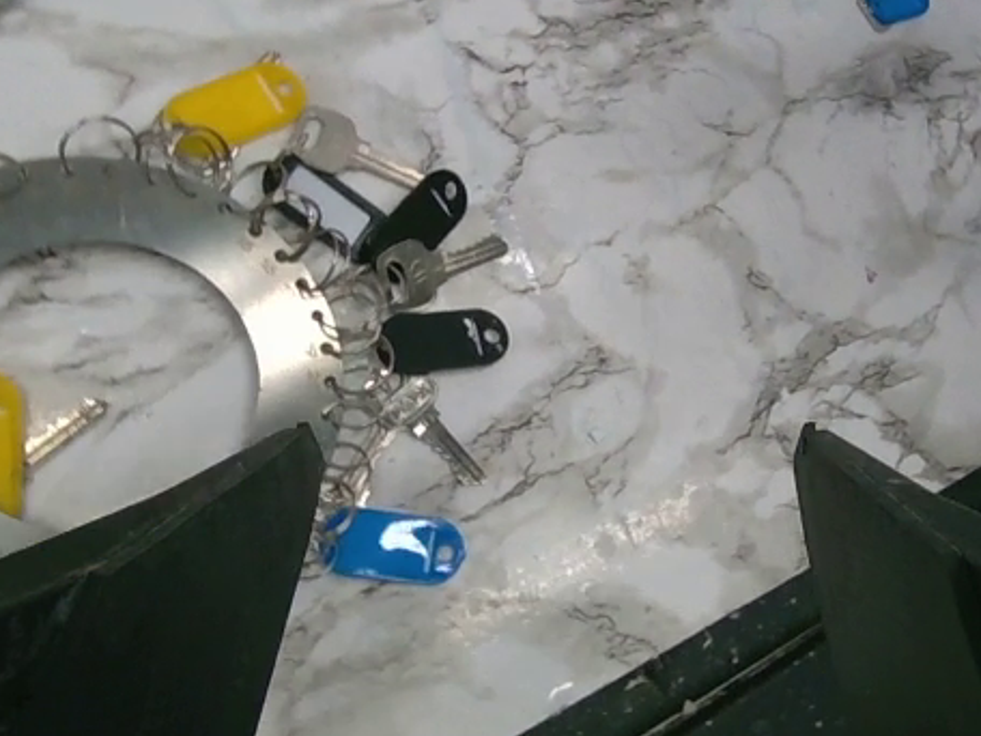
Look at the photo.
Which vertical edge of the picture, right or left, is furthest from the stray blue key near column 893, row 1?
[1] left [2] right
1

In a swap of the stray blue key near column 893, row 1 and the black key near column 463, row 338, is the black key near column 463, row 338's trip across the image toward the left or right?
[1] left [2] right
2

Is it true that the stray blue key near column 893, row 1 is closer to the camera than the blue-capped key near column 381, row 543?
[1] yes [2] no
2

Which would a lidar pulse from the camera bounce back from later: the blue-capped key near column 381, row 543 or the stray blue key near column 893, row 1?
[1] the stray blue key [2] the blue-capped key
1

Looking from the bottom of the picture upward, is the stray blue key near column 893, row 1 seen later than the blue-capped key near column 381, row 543?
[1] no [2] yes
2

As seen from the camera, a string stretched from the gripper to the blue-capped key near column 381, row 543 would run in which direction, left or right?
[1] right [2] left
2

